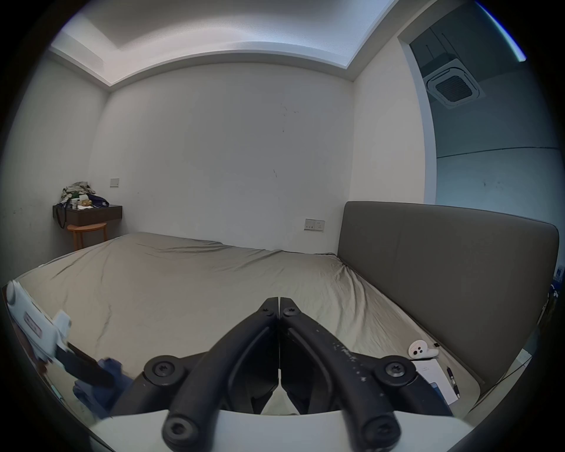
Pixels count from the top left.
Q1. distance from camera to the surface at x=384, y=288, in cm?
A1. The camera is 75.1 centimetres from the surface at x=384, y=288.

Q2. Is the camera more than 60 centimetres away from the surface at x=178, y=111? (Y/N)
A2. Y

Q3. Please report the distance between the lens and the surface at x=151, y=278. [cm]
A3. It's about 62.6 centimetres away.

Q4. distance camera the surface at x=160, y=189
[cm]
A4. Somewhere near 127.2 centimetres.

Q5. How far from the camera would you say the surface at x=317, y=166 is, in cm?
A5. That's 137.1 centimetres.

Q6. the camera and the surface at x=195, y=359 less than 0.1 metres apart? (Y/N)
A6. Y

